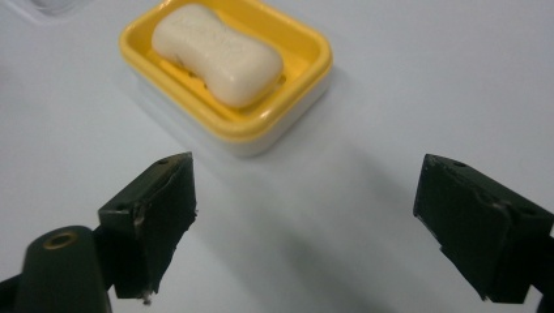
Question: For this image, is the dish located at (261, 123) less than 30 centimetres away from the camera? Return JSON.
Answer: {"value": true}

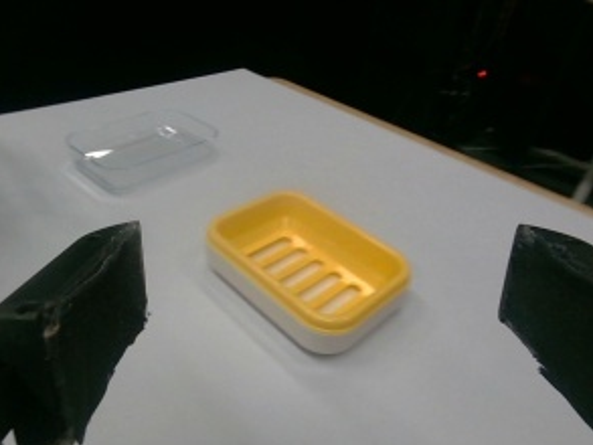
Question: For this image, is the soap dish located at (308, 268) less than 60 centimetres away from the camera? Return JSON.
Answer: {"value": true}

